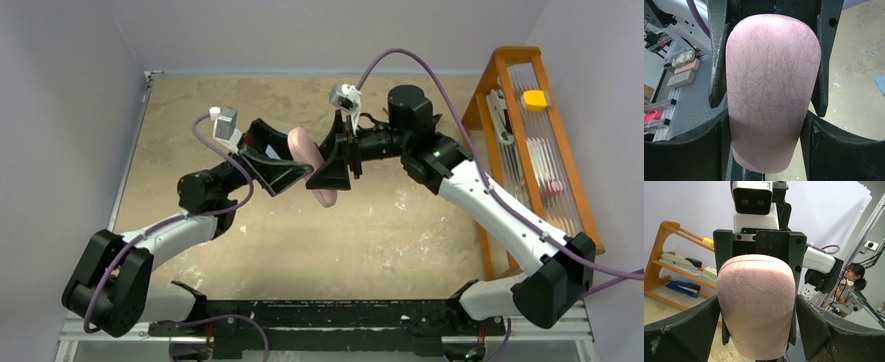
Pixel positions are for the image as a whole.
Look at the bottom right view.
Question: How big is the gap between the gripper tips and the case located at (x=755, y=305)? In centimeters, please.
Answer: about 3.7 centimeters

